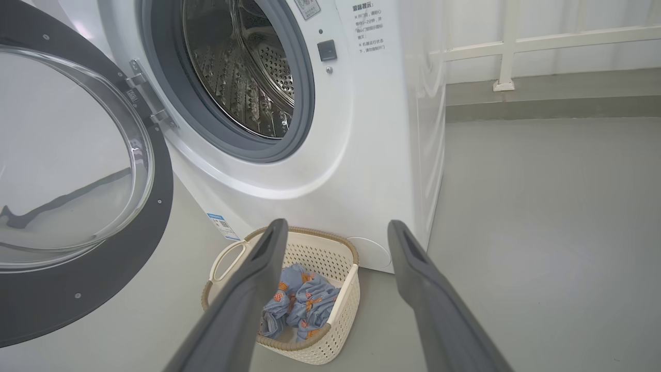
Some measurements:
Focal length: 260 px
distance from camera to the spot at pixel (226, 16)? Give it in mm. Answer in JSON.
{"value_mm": 628}

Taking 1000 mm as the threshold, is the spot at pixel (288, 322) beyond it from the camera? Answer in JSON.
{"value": false}

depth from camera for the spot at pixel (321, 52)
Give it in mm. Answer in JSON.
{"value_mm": 321}

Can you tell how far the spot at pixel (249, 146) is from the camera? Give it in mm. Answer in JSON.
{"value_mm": 518}

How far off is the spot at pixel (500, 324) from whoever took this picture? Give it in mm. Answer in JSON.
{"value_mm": 449}

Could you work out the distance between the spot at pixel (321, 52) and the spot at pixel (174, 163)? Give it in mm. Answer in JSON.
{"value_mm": 482}

